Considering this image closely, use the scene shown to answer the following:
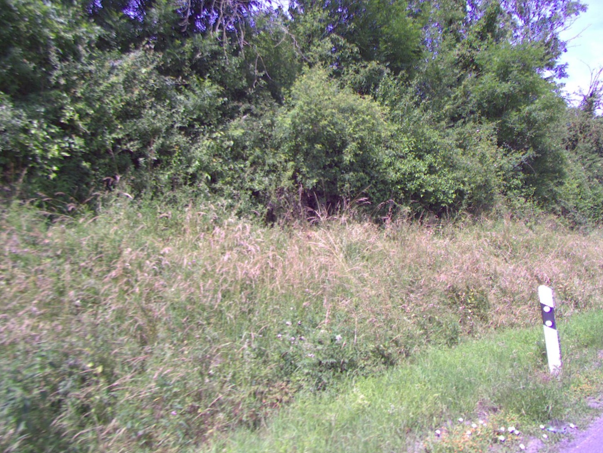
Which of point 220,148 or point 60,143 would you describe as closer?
point 60,143

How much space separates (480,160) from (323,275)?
7.30 meters

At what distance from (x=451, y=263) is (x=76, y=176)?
20.9 ft

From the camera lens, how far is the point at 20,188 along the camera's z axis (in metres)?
5.52

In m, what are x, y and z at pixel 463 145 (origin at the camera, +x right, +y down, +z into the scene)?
(5.18, -2.48, 14.29)

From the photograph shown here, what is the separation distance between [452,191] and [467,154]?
3.33 feet

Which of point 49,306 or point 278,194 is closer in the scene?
point 49,306

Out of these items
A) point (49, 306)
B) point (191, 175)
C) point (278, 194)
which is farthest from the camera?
point (278, 194)

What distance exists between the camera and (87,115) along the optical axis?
6096 millimetres

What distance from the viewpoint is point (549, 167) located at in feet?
54.6

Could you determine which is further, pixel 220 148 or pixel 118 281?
pixel 220 148

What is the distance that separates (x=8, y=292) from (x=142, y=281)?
119 centimetres

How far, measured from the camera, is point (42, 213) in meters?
5.76

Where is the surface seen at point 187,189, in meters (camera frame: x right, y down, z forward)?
(-1.74, -0.54, 6.85)

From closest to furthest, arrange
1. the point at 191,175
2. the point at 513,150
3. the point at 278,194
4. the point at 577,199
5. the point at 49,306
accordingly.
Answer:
1. the point at 49,306
2. the point at 191,175
3. the point at 278,194
4. the point at 513,150
5. the point at 577,199

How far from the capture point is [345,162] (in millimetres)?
9264

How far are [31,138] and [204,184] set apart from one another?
2.75m

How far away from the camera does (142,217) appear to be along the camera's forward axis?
20.3ft

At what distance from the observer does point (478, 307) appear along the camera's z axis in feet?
25.4

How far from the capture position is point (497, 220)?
41.9 feet

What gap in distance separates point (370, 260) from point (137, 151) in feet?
13.4

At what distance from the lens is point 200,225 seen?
664 cm

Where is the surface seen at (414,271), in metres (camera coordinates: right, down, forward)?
(1.83, 0.71, 7.23)
